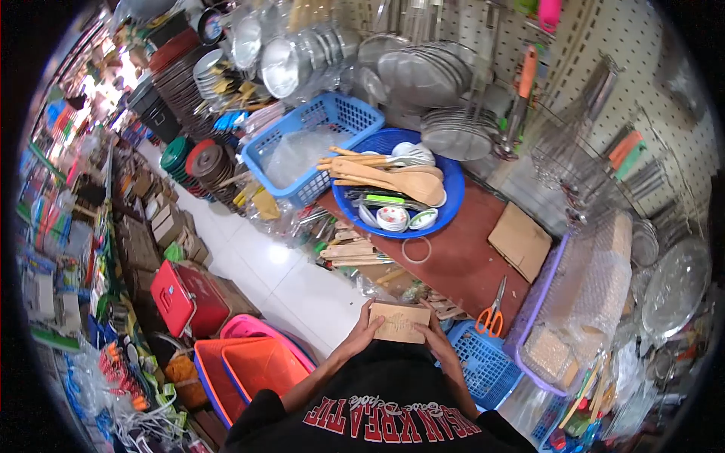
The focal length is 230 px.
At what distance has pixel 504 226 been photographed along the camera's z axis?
1.988ft

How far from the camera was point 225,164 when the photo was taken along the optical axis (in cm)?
107.5

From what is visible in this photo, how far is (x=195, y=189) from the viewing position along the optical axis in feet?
4.663

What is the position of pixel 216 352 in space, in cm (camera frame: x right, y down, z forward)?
(-70.6, 56.3, 76.8)

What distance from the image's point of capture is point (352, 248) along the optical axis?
100.7 centimetres

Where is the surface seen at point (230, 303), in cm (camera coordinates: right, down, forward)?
(-82.0, 43.7, 111.3)

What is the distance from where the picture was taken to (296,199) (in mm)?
648

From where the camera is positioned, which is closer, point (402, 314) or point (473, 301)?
point (402, 314)

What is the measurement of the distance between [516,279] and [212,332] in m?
1.438

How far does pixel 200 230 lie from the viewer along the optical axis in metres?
1.683

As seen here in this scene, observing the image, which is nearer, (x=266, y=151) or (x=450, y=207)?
(x=450, y=207)

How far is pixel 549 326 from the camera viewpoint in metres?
0.381

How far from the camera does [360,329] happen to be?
0.477 meters

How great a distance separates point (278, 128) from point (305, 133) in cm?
10.3

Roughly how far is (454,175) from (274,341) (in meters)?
1.260

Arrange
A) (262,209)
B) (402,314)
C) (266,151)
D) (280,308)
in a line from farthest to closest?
(280,308)
(262,209)
(266,151)
(402,314)

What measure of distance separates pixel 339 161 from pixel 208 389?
39.16 inches

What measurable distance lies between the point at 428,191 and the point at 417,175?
0.055 meters

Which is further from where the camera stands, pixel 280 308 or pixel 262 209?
pixel 280 308

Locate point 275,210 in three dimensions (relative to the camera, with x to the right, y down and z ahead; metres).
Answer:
(-0.462, -0.085, 1.043)

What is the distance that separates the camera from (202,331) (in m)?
0.877

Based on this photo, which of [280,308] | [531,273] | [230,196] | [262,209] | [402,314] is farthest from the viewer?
[280,308]

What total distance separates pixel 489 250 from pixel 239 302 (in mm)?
1383
